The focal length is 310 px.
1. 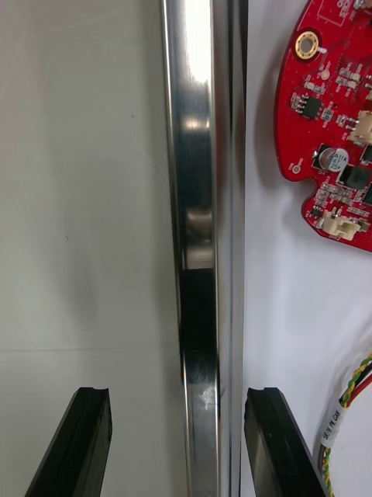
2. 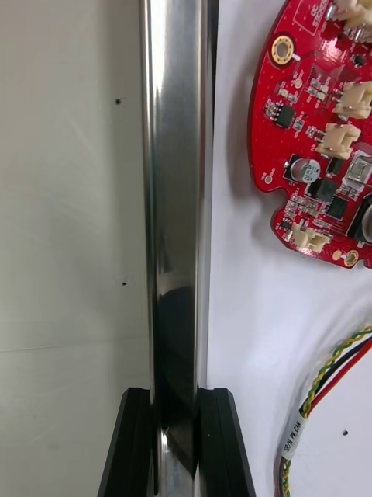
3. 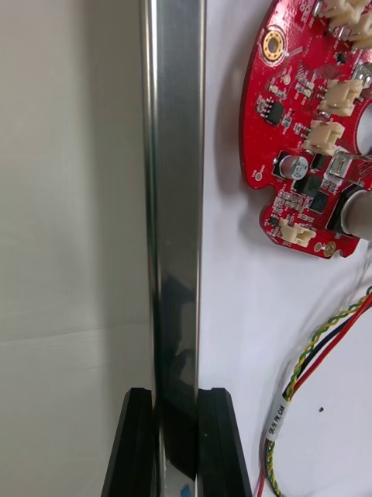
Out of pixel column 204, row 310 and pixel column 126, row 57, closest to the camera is pixel column 126, row 57.
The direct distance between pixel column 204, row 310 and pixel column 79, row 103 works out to 91 mm.
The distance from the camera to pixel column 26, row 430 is 128 mm.
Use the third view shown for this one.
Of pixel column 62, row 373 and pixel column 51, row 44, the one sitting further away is pixel column 62, row 373.
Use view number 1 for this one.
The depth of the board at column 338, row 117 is 83 mm.
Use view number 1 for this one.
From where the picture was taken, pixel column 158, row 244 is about 113 mm away.
